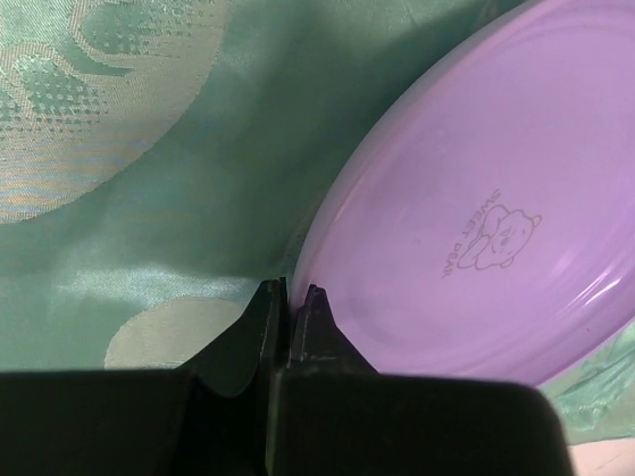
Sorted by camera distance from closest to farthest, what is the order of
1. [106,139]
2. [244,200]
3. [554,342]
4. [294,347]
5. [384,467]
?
[384,467] < [294,347] < [106,139] < [244,200] < [554,342]

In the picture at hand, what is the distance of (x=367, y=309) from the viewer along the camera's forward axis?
0.566 ft

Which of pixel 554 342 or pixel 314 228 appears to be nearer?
pixel 314 228

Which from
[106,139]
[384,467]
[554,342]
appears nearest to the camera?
[384,467]

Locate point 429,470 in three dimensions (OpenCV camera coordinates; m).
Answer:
(0.007, 0.015, 0.029)

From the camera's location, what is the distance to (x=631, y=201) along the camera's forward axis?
19.3 centimetres

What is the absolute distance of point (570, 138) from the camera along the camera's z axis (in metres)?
0.16

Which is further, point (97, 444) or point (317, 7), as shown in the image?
point (317, 7)

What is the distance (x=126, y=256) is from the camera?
5.27 inches

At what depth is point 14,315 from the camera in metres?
0.13

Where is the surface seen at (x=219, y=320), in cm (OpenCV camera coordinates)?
(-3.5, 3.0, 15.9)

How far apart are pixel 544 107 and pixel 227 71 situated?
0.329ft

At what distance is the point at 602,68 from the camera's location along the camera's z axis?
140mm

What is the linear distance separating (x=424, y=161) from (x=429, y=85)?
2.7 cm

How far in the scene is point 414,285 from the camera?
17.5cm

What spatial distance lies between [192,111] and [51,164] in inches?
1.51

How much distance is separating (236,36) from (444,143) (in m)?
0.07

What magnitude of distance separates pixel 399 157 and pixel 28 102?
98 millimetres

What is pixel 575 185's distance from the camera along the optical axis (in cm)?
17.5

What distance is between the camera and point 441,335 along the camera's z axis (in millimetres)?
203

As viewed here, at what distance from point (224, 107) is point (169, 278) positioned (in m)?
0.06

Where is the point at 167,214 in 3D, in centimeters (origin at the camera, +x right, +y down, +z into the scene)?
(-4.4, -0.7, 13.1)
